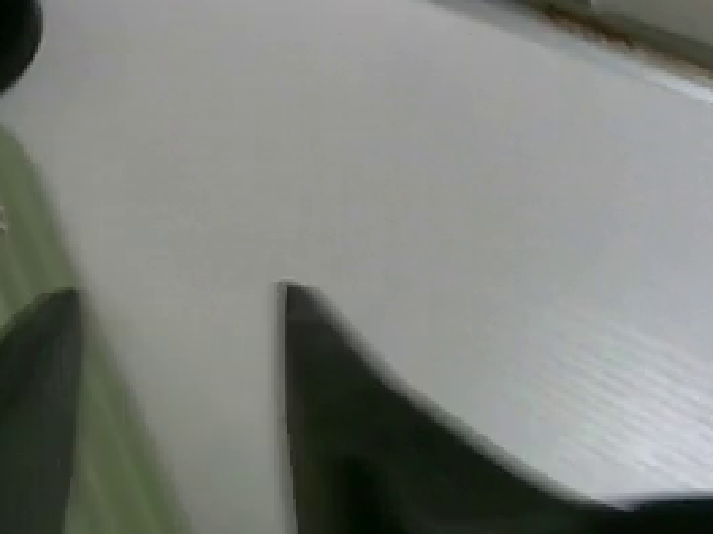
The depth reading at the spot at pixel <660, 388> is 11.8 inches.
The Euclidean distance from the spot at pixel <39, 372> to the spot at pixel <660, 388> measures 8.4 inches.
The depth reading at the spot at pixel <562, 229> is 12.3 inches.
